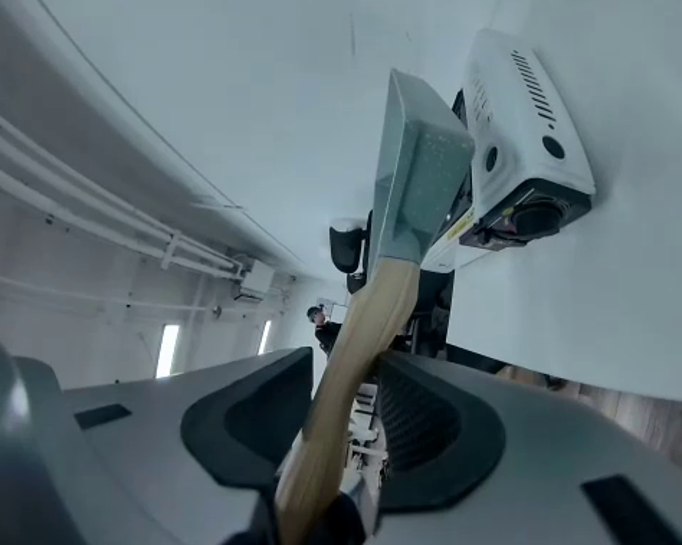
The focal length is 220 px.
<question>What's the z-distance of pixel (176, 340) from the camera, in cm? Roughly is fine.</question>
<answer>226 cm</answer>
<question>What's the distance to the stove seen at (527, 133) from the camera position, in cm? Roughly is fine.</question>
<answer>11 cm</answer>
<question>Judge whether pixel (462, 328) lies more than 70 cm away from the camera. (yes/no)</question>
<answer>no</answer>
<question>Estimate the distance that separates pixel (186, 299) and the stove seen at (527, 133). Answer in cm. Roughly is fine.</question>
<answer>400 cm</answer>
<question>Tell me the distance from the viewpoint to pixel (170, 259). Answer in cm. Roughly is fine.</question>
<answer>185 cm</answer>
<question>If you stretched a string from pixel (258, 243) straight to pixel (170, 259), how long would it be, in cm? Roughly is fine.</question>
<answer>133 cm</answer>
